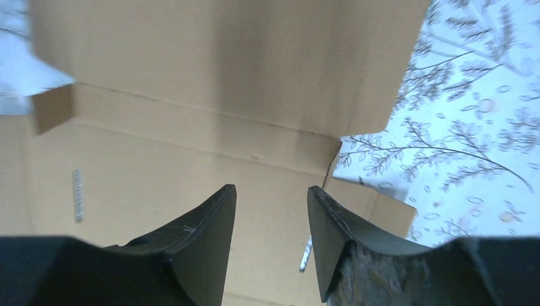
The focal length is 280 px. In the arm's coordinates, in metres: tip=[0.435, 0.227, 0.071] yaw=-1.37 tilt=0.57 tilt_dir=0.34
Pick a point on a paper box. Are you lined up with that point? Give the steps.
Paper box: pixel (191, 83)
Where the gripper would land: (278, 158)
Error right in the image ≈ -0.060 m
Error up in the image ≈ 0.054 m
Image right, in the arm's axes = (cos(yaw), sin(yaw)) = (cos(-1.37), sin(-1.37)) = (0.199, -0.980)
Image up, in the arm's axes = (-sin(yaw), cos(yaw)) = (0.980, 0.199)
Move = error right × image right + error up × image up = -0.060 × (0.199, -0.980) + 0.054 × (0.980, 0.199) = (0.041, 0.070) m
Goal = tip + move = (0.435, 0.227) + (0.041, 0.070) = (0.476, 0.297) m
Length of the move = √(0.041² + 0.070²) = 0.081 m
Lined up (within 0.02 m)? 0.081 ≥ 0.02, so no
